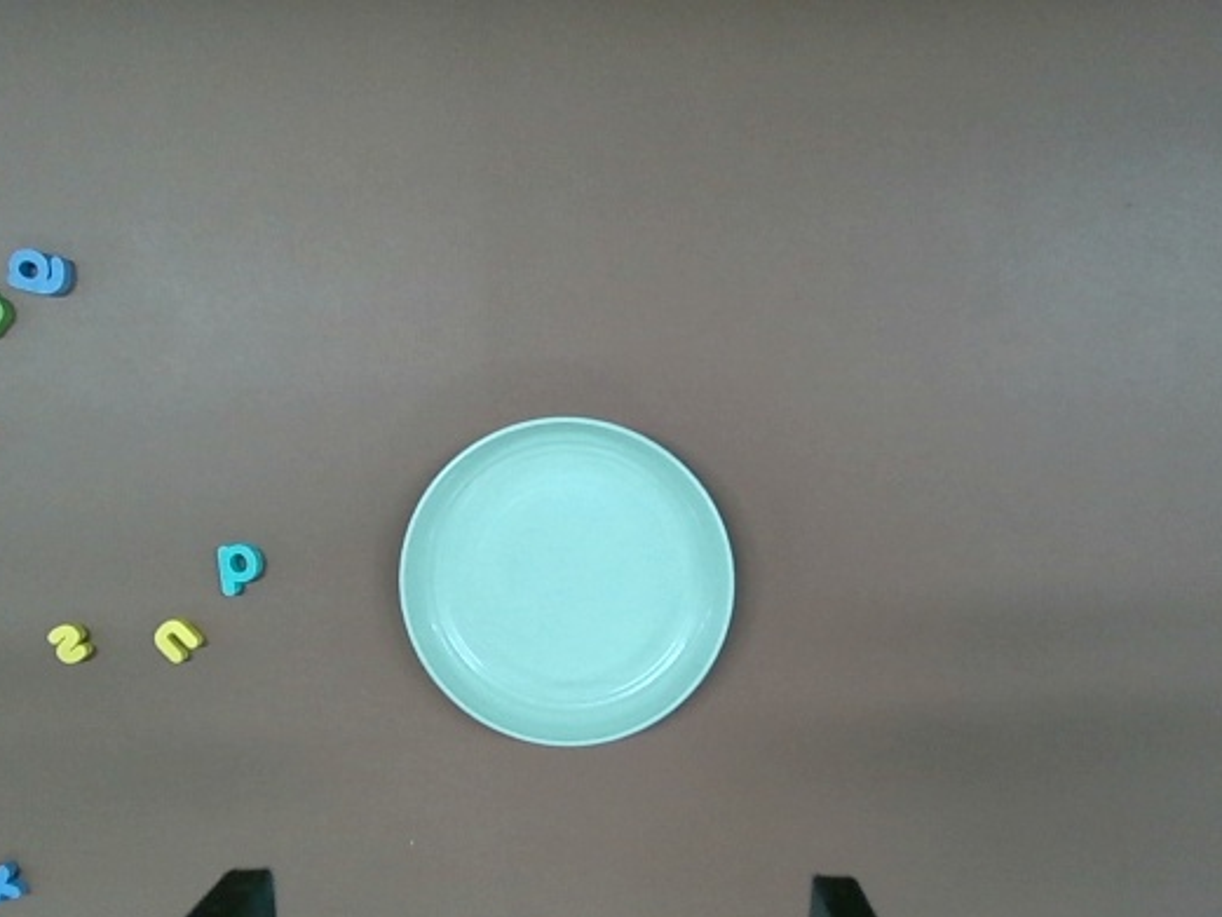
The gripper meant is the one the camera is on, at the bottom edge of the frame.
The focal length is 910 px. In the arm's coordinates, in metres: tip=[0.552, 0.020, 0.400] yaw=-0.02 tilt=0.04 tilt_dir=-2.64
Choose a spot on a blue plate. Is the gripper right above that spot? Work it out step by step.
Blue plate: pixel (566, 552)
Spot straight below the gripper: (609, 576)
Gap right in the image ≈ -0.025 m
Gap up in the image ≈ 0.015 m
Image right, in the arm's axes = (cos(yaw), sin(yaw)) = (cos(-0.02), sin(-0.02)) = (1.000, -0.020)
Image up, in the arm's axes = (-sin(yaw), cos(yaw)) = (0.020, 1.000)
Move = gap right × image right + gap up × image up = -0.025 × (1.000, -0.020) + 0.015 × (0.020, 1.000) = (-0.025, 0.015) m
Target = tip + move = (0.552, 0.020) + (-0.025, 0.015) = (0.527, 0.035) m
Distance to move = √((-0.025)² + 0.015²) = 0.029 m
Lined up (within 0.02 m)? 0.029 ≥ 0.02, so no
